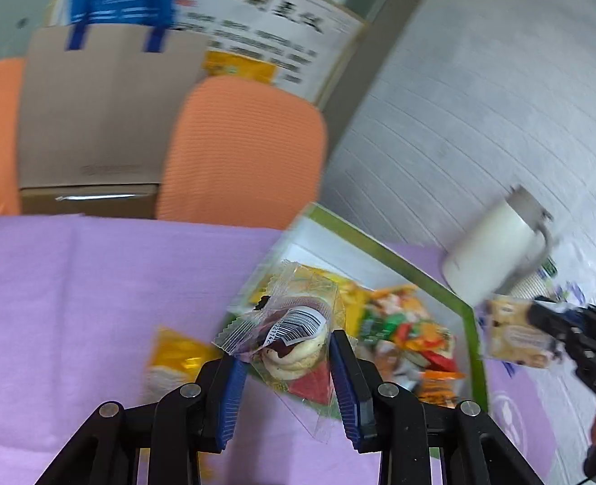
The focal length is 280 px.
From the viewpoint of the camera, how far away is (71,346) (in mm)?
156

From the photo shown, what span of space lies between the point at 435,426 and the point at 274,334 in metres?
0.071

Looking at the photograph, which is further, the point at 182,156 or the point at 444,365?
the point at 182,156

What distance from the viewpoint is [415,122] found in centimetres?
73.3

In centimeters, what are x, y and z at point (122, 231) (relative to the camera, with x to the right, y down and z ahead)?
(-19.5, -1.6, 26.8)

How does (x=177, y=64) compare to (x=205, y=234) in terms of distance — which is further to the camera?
(x=177, y=64)

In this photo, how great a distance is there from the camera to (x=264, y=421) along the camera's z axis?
0.622 ft

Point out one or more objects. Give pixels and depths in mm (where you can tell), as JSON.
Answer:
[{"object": "clear-wrapped pastry packet", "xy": [295, 333]}, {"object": "green-rimmed box", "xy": [476, 342], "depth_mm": 292}, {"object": "cookie packet", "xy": [514, 337]}]

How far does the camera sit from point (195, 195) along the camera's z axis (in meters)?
0.538

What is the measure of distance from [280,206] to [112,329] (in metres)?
0.501

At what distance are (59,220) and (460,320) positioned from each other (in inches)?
21.49

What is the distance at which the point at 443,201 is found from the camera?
0.660 meters

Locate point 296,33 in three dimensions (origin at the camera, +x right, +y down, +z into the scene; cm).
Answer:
(0.0, -64.5, 68.5)

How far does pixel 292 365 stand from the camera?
0.349 ft

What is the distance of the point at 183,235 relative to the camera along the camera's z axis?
0.307 metres

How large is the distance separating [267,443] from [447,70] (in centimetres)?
92.6

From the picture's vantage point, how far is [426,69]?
0.684m

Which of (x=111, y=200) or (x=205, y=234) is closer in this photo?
(x=205, y=234)
